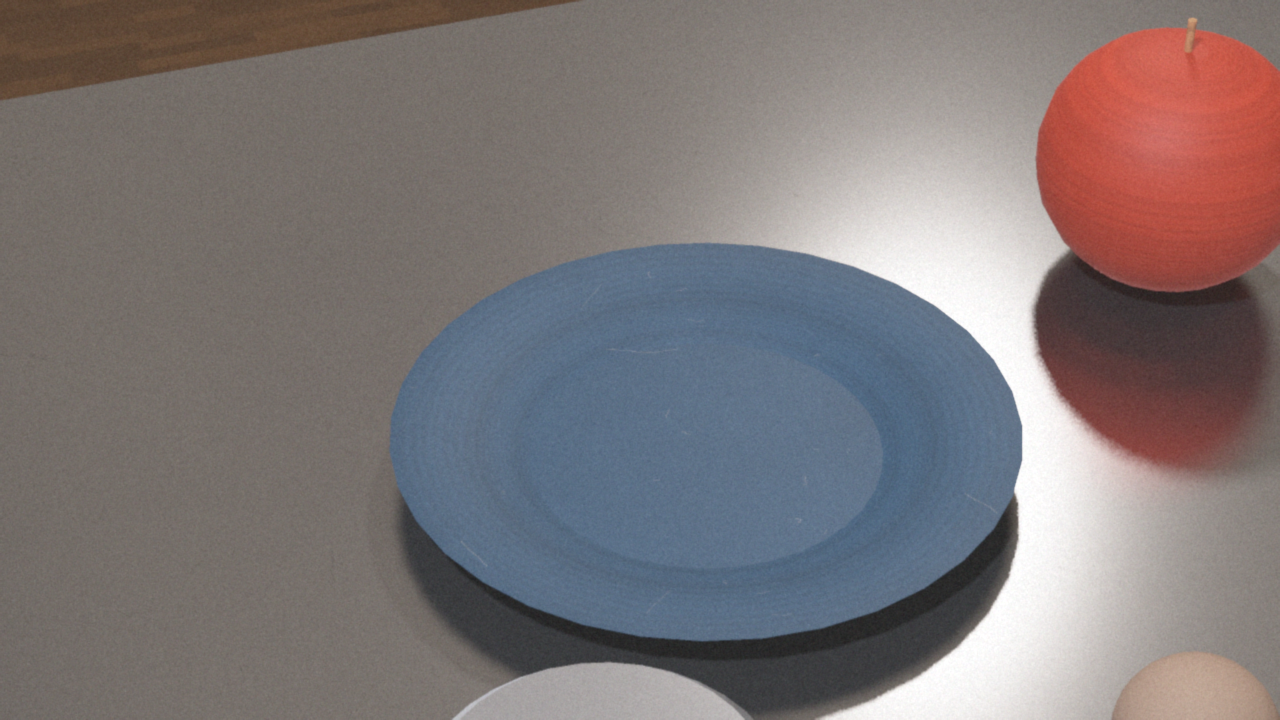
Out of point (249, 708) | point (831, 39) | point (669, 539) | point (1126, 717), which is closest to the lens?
point (1126, 717)

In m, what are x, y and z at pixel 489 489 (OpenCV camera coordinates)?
(-0.041, 0.035, 0.661)

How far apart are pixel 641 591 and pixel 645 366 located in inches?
4.17

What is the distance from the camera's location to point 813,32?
0.880 m

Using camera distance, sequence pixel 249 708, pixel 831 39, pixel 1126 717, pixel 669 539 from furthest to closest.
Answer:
pixel 831 39, pixel 669 539, pixel 249 708, pixel 1126 717

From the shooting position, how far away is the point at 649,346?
0.722 meters

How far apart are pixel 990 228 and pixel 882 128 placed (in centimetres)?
6.8

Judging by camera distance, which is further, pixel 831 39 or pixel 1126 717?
pixel 831 39

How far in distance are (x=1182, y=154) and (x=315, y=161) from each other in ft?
0.954

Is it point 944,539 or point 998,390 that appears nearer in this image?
point 944,539

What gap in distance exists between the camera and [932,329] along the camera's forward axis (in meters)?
0.712

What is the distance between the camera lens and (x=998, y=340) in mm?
730

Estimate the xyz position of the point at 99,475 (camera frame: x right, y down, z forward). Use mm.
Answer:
(-153, 33, 683)

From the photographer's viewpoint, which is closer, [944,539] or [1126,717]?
[1126,717]

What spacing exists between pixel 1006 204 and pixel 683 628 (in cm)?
24.0

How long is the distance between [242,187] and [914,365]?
0.792 ft

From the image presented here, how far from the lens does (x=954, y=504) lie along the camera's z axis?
651 mm

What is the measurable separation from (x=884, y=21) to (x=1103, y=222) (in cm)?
19.7

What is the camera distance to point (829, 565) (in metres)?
0.635

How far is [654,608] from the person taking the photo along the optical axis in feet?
2.030

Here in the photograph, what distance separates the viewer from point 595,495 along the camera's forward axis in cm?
66.8

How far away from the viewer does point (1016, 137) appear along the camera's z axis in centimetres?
82.2

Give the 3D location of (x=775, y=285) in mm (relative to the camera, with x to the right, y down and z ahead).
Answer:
(41, -23, 733)
